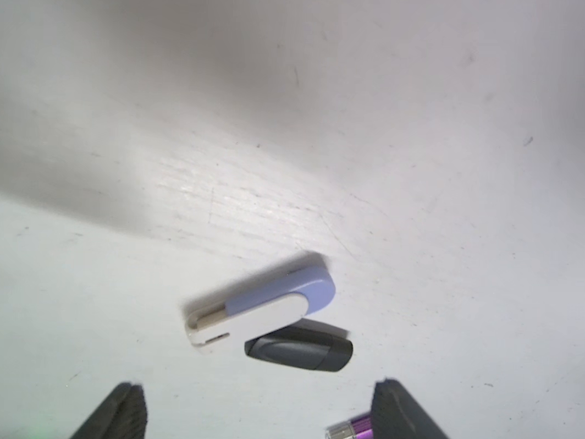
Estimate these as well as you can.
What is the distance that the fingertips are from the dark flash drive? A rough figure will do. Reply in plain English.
Looks like 68 millimetres.

